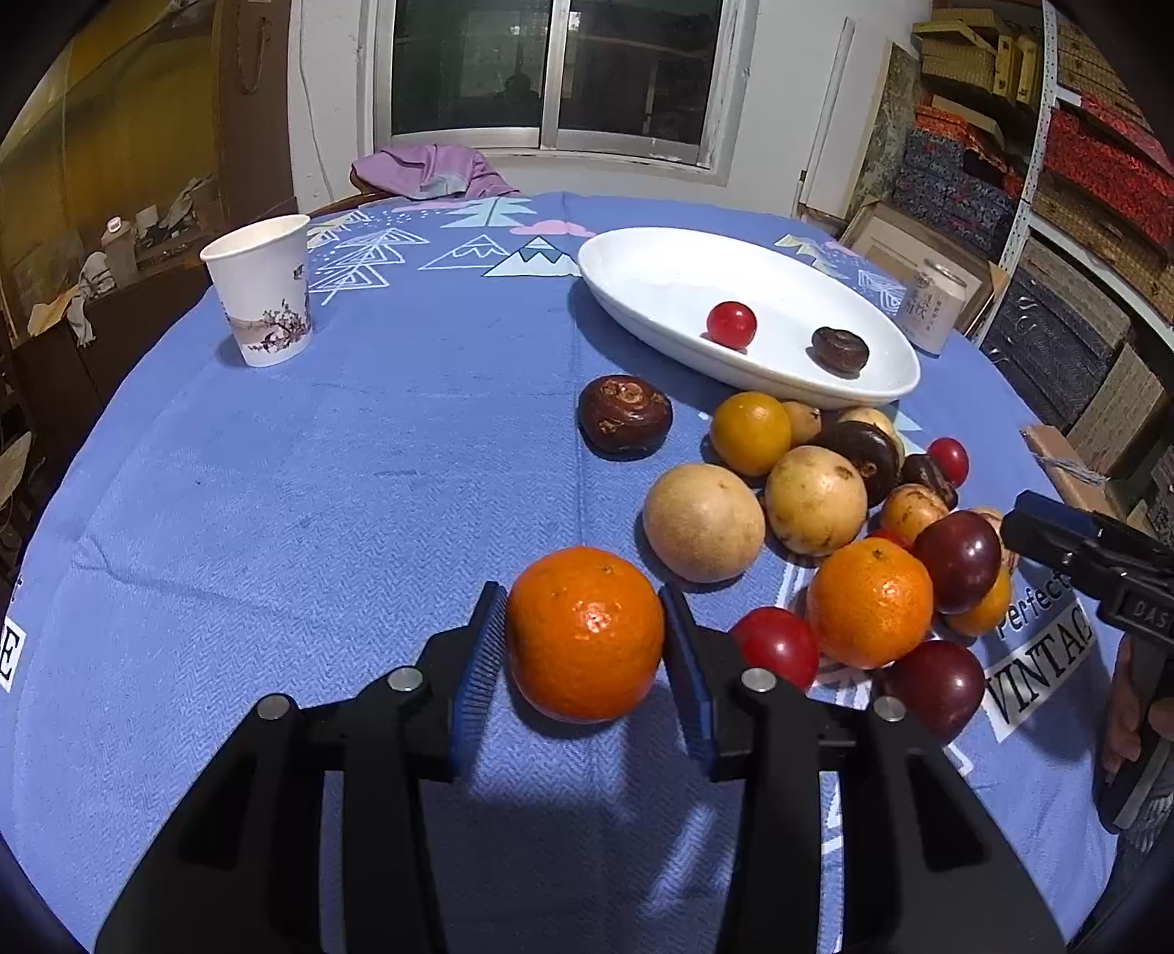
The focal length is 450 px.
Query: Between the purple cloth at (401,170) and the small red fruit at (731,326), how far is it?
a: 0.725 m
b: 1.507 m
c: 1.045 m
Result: c
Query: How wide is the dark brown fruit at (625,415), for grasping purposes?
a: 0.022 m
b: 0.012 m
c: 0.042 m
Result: c
